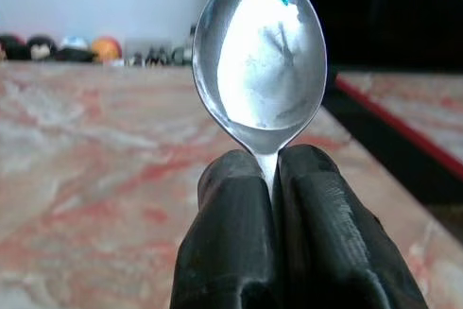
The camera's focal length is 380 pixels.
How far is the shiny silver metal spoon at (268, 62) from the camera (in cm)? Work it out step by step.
Real span: about 4.6 cm
Edge pixels: (210, 113), (318, 19)
Span in pixels = sqrt((318 - 210)^2 + (113 - 19)^2) = 143 px
Distance from the camera = focal length * real span / span in pixels = 380 * 4.6 / 143 = 12.2 cm
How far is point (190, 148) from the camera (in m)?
0.478
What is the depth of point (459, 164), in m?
0.489
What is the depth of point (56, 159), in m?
0.431
